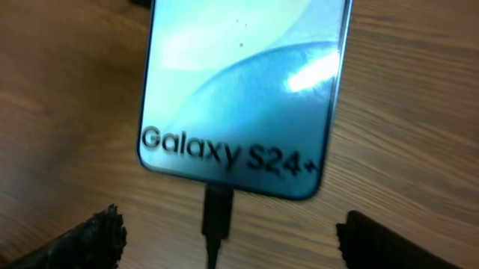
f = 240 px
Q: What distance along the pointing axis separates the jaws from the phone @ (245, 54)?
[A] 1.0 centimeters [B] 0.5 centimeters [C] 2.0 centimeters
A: [C] 2.0 centimeters
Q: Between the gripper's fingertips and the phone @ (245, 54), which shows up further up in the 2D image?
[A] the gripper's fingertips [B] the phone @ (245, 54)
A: [B] the phone @ (245, 54)
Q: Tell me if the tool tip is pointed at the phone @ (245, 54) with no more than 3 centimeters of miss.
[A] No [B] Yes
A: [A] No
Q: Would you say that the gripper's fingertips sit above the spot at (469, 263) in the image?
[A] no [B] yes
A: [B] yes
